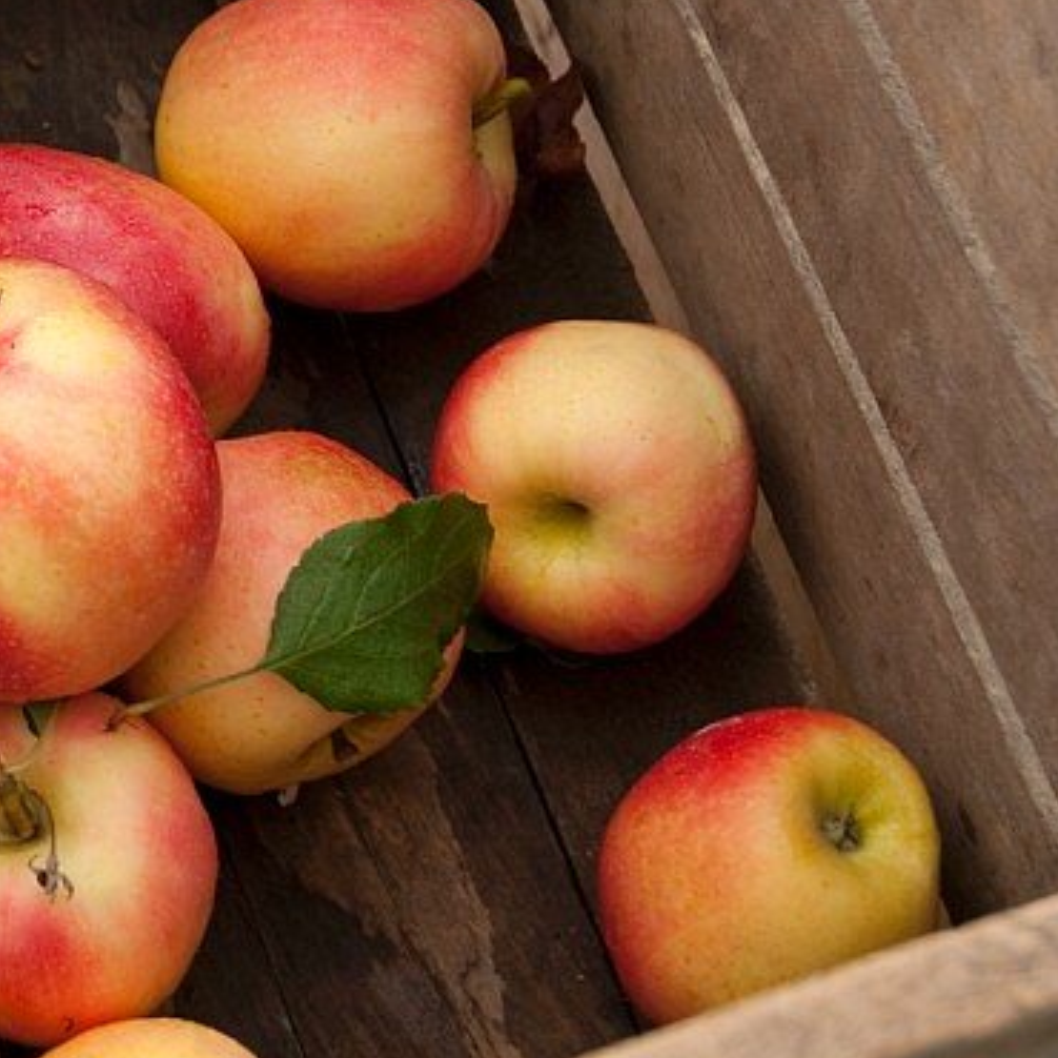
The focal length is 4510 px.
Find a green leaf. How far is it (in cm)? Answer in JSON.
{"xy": [381, 607], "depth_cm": 84.3}
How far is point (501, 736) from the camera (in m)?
0.905
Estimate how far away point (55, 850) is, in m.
0.826
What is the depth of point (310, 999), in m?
0.875
